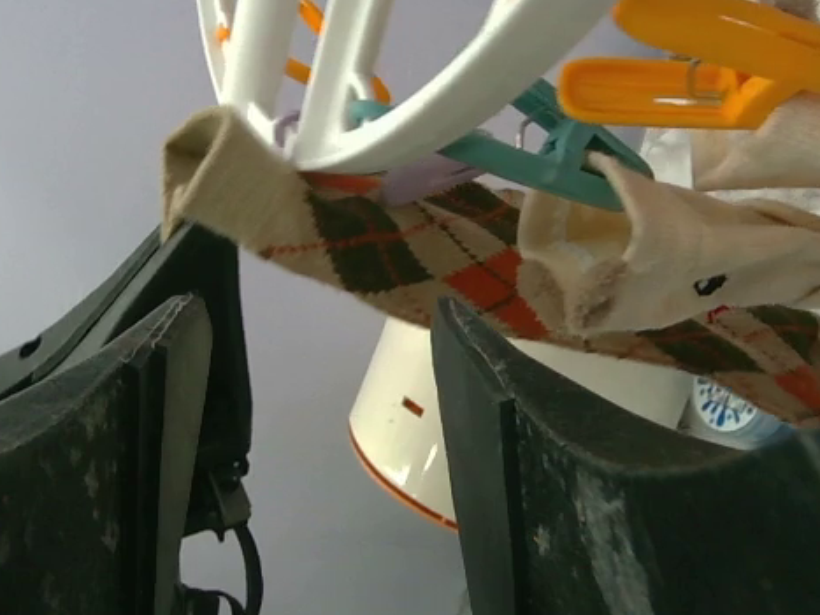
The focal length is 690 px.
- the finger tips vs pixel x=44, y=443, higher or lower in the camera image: higher
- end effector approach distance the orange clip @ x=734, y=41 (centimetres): 5.3
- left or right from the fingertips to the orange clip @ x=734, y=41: right
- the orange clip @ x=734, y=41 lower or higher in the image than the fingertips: higher
